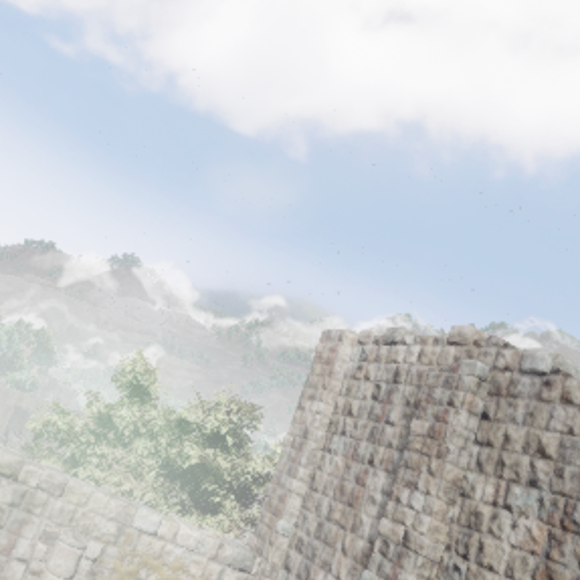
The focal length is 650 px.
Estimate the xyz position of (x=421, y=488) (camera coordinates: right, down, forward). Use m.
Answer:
(2.30, 3.61, 12.62)

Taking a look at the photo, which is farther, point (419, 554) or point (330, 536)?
point (330, 536)

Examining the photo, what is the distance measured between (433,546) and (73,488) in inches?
299

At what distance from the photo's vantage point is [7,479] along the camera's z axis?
44.6 feet

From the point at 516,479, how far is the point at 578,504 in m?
1.21

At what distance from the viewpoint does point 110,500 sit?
14.6 metres

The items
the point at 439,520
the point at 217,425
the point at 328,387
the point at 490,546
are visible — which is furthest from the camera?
the point at 217,425

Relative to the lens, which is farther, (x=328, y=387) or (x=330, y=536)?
(x=328, y=387)

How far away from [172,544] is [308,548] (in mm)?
3118

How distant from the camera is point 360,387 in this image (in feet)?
53.9

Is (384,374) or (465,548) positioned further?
(384,374)

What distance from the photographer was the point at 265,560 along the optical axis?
16182 mm

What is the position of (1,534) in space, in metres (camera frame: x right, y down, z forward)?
(-6.21, 5.19, 13.50)

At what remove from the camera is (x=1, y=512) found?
44.4 ft

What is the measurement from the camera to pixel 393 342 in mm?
15975

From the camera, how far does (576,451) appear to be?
35.4 ft

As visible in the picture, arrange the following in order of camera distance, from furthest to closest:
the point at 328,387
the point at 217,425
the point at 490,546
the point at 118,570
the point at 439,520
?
the point at 217,425 > the point at 328,387 > the point at 118,570 > the point at 439,520 > the point at 490,546

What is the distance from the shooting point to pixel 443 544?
1216 cm

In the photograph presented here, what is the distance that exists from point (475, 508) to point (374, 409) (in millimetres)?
3975

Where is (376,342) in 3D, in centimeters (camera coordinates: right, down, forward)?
(204, 127, 1668)

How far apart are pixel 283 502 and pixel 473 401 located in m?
6.18

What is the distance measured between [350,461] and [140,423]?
1136cm

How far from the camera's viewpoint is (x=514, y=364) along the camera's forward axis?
12594 mm
